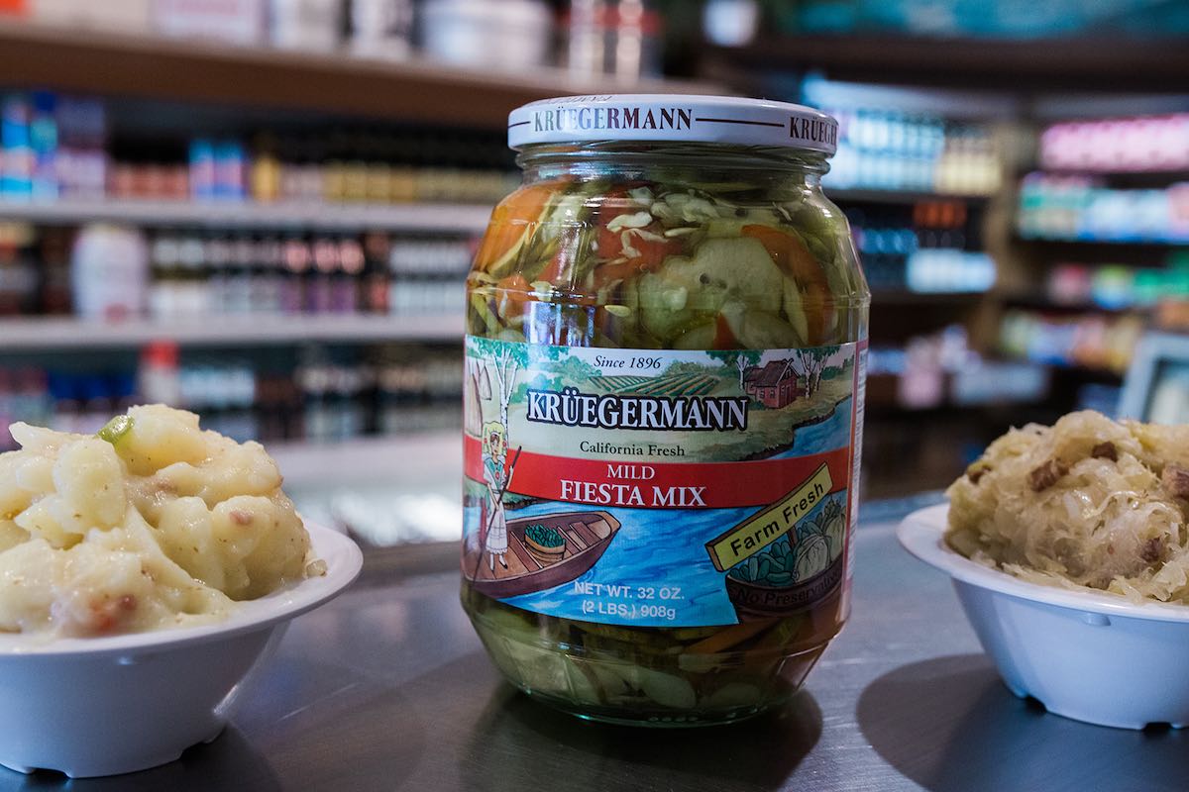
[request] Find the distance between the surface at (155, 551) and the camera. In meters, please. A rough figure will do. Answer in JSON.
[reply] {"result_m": 0.41}
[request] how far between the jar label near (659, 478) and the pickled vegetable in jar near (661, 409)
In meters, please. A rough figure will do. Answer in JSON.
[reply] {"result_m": 0.02}
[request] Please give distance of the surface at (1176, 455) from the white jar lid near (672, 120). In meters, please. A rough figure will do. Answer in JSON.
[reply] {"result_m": 0.18}
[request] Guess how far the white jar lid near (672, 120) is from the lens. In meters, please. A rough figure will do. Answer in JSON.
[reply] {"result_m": 0.43}
